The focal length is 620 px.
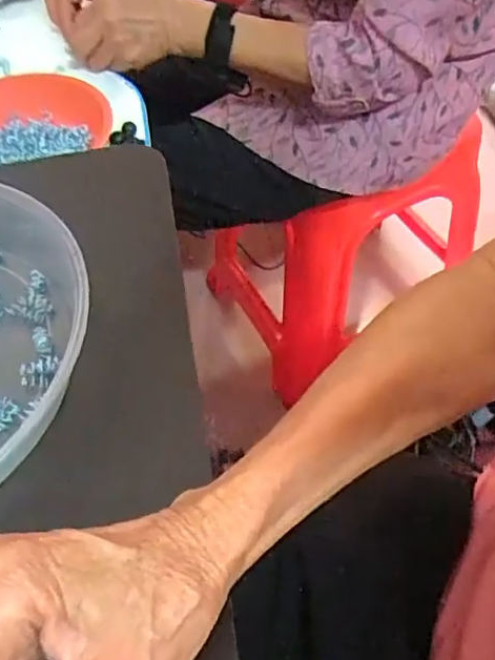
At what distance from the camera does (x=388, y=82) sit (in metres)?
0.63

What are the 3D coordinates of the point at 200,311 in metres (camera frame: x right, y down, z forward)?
(-0.100, -0.039, 1.299)

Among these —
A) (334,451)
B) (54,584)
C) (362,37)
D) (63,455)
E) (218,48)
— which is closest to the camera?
(54,584)

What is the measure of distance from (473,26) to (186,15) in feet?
0.99

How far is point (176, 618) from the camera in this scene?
0.20 m

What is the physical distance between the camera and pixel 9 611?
18.6 centimetres

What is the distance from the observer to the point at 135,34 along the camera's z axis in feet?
2.13

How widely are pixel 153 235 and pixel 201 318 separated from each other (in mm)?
869

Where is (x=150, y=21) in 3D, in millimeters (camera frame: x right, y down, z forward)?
(-103, -329, 644)

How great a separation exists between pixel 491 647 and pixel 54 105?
590mm

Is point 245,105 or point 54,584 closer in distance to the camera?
point 54,584

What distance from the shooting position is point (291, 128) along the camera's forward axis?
72.0 centimetres

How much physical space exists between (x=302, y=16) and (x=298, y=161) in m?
0.16

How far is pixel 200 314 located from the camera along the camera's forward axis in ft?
4.26

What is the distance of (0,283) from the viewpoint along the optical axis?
0.37 meters

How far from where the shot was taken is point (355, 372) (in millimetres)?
296

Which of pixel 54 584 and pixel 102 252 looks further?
pixel 102 252

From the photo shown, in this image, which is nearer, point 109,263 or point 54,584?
point 54,584

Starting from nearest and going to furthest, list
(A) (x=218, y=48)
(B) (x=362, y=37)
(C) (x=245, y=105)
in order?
(B) (x=362, y=37) → (A) (x=218, y=48) → (C) (x=245, y=105)

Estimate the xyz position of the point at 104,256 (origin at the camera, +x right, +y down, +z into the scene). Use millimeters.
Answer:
(-102, -52, 433)

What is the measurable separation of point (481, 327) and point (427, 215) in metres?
0.86

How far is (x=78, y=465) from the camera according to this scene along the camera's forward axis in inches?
16.18

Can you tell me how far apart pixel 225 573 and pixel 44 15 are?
758 mm
